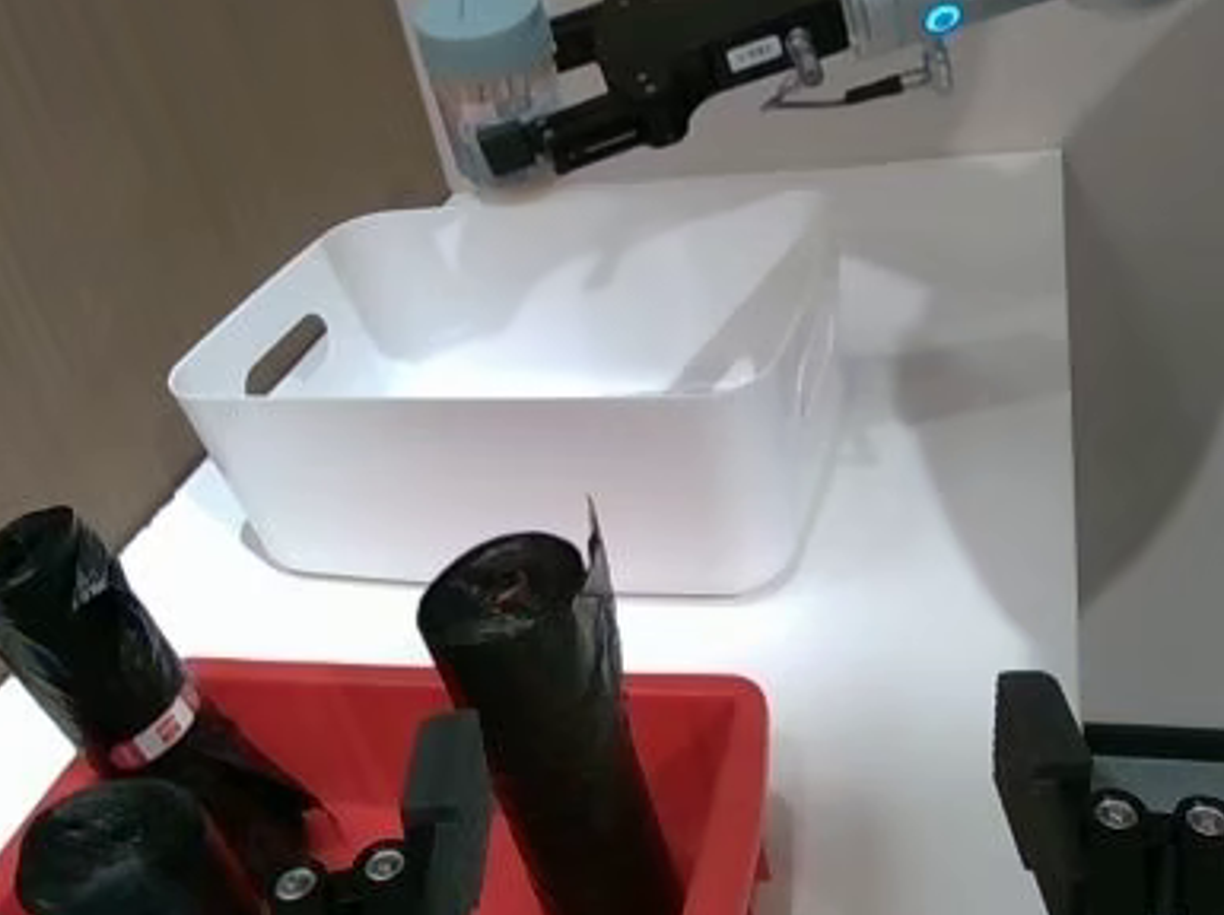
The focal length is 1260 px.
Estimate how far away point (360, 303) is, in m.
0.730
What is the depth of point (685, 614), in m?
0.565
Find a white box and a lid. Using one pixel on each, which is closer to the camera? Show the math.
White box: at (624, 347), depth ≈ 73.7 cm
Lid: at (481, 23), depth ≈ 46.1 cm
Depths: 46.1 < 73.7
Answer: lid
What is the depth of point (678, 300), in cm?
71.9
